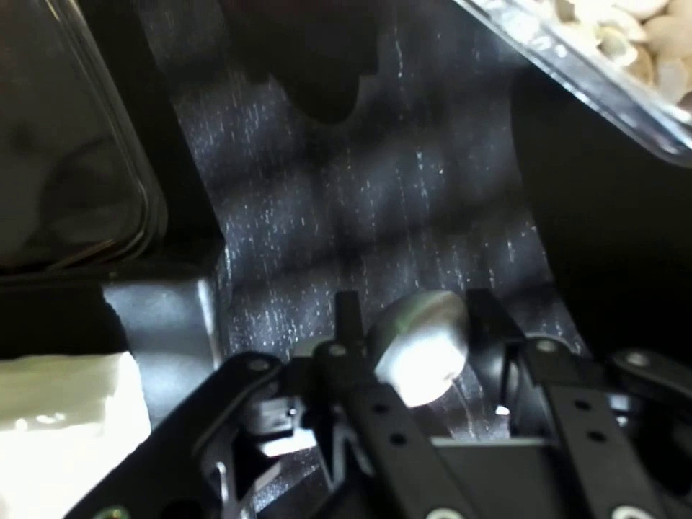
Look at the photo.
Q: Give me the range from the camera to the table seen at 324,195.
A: It's 20.7 cm away.
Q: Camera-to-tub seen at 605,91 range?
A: 14.4 cm or so.
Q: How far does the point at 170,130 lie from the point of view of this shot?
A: Maybe 19.4 cm.
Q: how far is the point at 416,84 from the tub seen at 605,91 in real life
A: roughly 7.5 cm
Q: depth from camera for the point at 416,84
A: 20.2 cm, roughly.
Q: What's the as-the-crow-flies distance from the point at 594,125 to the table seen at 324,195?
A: Straight line: 11.0 cm.
